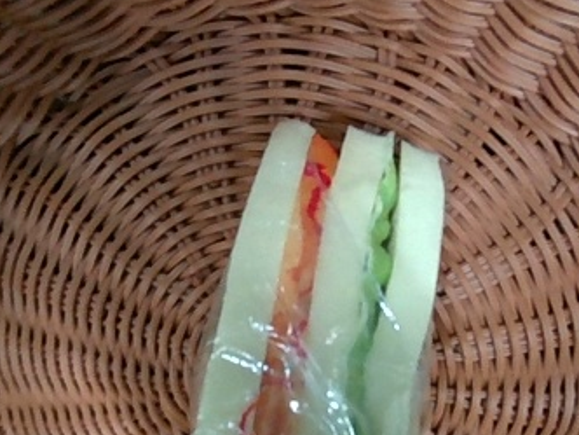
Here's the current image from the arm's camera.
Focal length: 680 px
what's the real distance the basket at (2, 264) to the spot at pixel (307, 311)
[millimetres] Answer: About 124 millimetres.
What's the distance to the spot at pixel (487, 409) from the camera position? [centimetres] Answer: Approximately 21.2 centimetres.
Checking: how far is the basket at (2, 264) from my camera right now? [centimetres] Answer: Around 22.8 centimetres.
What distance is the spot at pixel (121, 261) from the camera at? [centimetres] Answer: About 22.0 centimetres.
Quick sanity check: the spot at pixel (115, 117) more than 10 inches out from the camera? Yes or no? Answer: No
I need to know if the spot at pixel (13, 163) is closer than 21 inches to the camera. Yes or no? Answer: Yes
